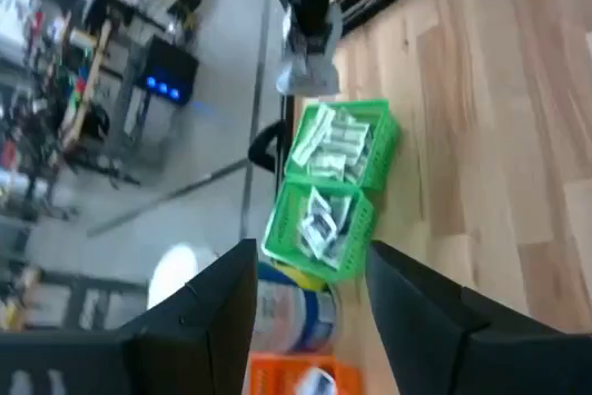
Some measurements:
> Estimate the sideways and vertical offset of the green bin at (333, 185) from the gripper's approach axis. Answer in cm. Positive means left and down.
[-4.9, 8.3]
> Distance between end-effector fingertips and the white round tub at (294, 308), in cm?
31.1
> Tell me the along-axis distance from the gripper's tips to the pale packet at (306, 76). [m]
0.125
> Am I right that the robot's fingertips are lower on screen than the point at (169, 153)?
yes
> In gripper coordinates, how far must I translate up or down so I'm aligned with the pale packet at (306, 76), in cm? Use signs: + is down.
-5.0
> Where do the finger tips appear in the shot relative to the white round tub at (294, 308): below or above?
above
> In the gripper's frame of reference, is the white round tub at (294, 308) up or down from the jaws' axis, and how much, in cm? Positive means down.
19.8
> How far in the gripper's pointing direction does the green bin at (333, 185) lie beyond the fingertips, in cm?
33.2
